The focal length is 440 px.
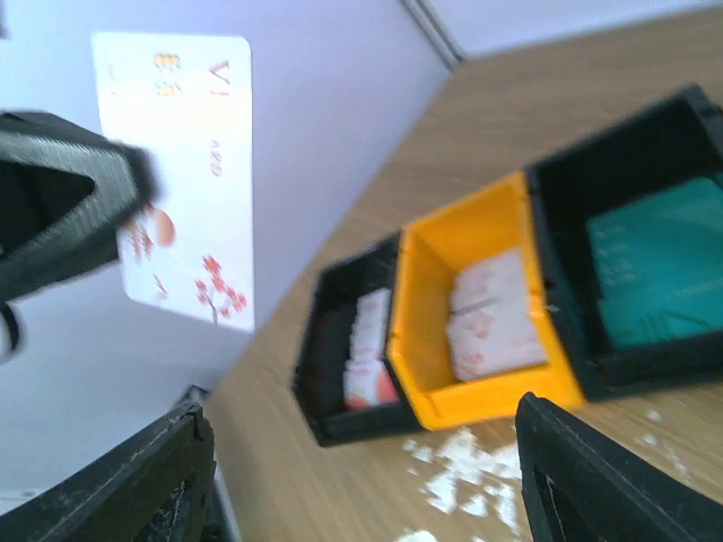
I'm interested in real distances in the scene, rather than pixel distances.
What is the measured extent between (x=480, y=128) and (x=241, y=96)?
52.2 cm

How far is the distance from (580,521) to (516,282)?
0.31 metres

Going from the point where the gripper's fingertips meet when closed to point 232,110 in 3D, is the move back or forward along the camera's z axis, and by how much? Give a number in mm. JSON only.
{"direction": "forward", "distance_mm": 24}

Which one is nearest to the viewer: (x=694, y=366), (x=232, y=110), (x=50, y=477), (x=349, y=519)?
(x=232, y=110)

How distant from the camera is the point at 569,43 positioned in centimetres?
55.0

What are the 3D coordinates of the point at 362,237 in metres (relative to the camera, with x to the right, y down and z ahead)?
(-0.002, -0.050, 0.634)

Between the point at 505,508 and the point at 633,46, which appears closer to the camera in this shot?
the point at 505,508

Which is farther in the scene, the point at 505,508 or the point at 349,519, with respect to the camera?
the point at 349,519

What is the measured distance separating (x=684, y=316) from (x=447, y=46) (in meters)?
0.65

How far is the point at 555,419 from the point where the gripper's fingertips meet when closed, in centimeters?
3.8

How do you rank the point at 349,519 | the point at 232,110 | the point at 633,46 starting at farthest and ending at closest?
the point at 633,46 > the point at 349,519 > the point at 232,110

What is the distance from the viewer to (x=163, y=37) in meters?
0.12

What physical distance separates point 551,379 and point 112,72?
274mm

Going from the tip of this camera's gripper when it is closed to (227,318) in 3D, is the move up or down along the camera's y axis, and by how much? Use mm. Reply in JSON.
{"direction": "up", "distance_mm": 18}

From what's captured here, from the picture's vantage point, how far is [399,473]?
1.212ft

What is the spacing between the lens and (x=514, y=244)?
1.315 feet

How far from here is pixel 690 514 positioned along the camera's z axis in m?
0.05

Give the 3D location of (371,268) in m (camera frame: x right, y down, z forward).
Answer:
(0.008, -0.005, 0.472)

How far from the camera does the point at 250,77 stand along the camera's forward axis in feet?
0.38

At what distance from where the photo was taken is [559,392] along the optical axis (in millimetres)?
276

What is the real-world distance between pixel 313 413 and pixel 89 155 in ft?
1.06

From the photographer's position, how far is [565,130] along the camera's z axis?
18.33 inches

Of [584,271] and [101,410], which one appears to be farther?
[101,410]

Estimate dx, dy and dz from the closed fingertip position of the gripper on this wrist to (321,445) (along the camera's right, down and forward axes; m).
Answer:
(-0.039, 0.127, 0.313)

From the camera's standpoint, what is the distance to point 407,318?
0.36 meters

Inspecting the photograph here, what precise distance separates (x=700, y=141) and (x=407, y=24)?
21.93 inches

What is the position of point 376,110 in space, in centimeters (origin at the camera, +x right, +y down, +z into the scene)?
(2.3, -27.5, 74.6)
